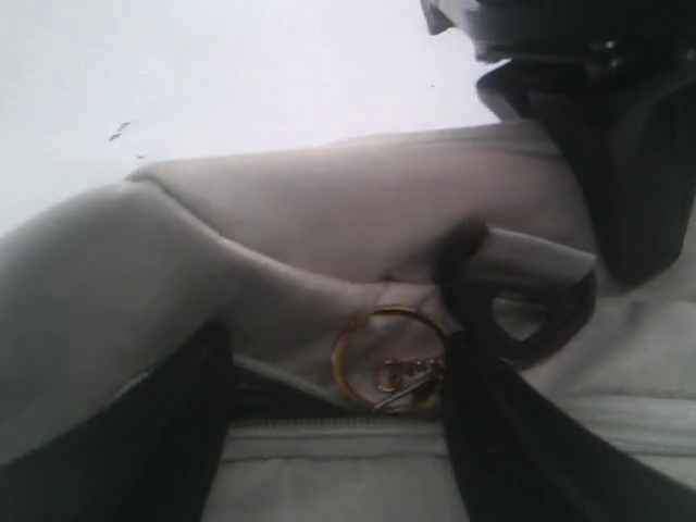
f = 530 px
Can you tell me which is farther away, the spot at (557, 126) or the spot at (442, 115)? Reply in plain English.
That's the spot at (442, 115).
The spot at (587, 135) vs the spot at (264, 32): is the first one nearer the camera? True or false?
true
Give me the direct distance from the spot at (264, 32) to the spot at (442, 115). (Unit: centimetres) Reply in plain English.
approx 12.9 centimetres
I want to know how far the spot at (383, 87) is from the camera. (Unit: centimetres) Reply in plain English.
Close to 35.9 centimetres.
Give me the depth of the spot at (372, 74). (Unit: centimetres) Reply in plain English.
Approximately 36.0 centimetres.
Where along the depth axis is the spot at (224, 101), counting from the camera? (Unit: centimetres) Reply in plain English.
30.7 centimetres from the camera.
Measure the straight-line distance from the spot at (557, 126) to the spot at (224, 101). (Unit: centimetres) Reply in plain English.
Approximately 22.1 centimetres.
